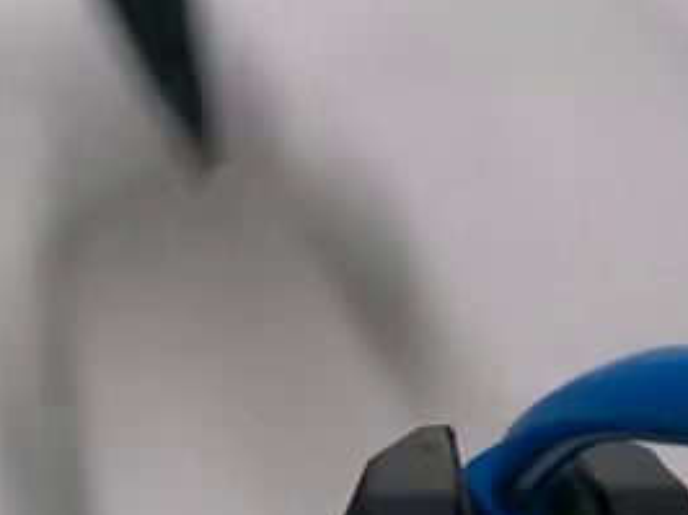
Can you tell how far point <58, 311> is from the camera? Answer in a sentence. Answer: From where the picture was taken, point <58, 311> is about 24.2 centimetres away.
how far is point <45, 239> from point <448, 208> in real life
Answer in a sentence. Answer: Point <448, 208> and point <45, 239> sit about 10.2 centimetres from each other.
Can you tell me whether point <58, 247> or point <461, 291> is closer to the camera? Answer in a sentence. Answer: In the comparison between point <58, 247> and point <461, 291>, the closer to the camera is point <461, 291>.
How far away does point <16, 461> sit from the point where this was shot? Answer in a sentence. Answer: From the viewpoint of this photo, point <16, 461> is 21.6 centimetres away.
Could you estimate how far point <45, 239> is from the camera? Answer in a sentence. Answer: The camera is separated from point <45, 239> by 25.9 centimetres.
